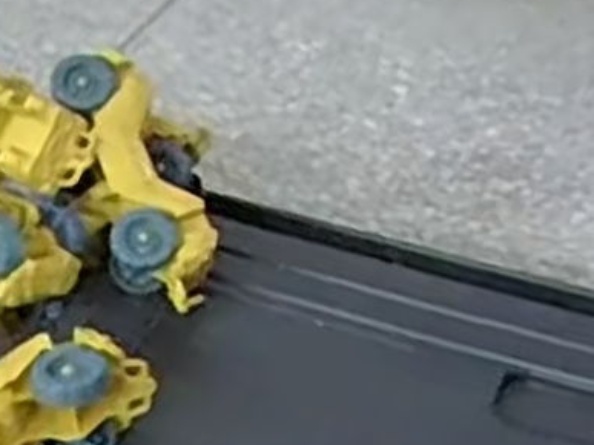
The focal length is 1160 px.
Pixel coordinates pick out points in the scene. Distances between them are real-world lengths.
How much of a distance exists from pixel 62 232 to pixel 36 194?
28 millimetres

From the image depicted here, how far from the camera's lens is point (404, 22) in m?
1.18

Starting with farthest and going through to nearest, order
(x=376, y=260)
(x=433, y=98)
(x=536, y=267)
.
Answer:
(x=433, y=98)
(x=536, y=267)
(x=376, y=260)

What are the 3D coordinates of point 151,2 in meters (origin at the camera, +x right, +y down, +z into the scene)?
(-0.154, -0.233, 1.247)

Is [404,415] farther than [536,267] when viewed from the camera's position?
No

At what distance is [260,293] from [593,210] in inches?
14.67

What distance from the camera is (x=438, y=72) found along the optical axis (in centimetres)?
112.1

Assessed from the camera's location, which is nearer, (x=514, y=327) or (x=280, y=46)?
(x=514, y=327)

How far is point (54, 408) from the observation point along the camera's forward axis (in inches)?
24.08

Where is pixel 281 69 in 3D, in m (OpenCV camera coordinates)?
(-0.015, -0.154, 1.176)

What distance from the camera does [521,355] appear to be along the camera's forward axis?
2.248ft

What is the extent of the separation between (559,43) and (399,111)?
18.0cm

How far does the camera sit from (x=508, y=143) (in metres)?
1.04

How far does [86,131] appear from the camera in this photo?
2.315 feet

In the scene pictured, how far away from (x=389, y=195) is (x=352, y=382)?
0.36m

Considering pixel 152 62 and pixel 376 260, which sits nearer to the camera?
pixel 376 260

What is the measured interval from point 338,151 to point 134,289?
35.6 cm

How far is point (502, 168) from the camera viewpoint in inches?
40.47

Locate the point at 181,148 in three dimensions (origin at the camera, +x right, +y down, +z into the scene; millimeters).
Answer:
(-75, -48, 760)

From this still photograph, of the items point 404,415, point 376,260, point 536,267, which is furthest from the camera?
point 536,267

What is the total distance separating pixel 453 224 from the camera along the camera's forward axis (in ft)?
3.19

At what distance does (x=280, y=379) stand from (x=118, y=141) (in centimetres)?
17.3

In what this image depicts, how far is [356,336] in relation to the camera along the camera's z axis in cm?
70.7
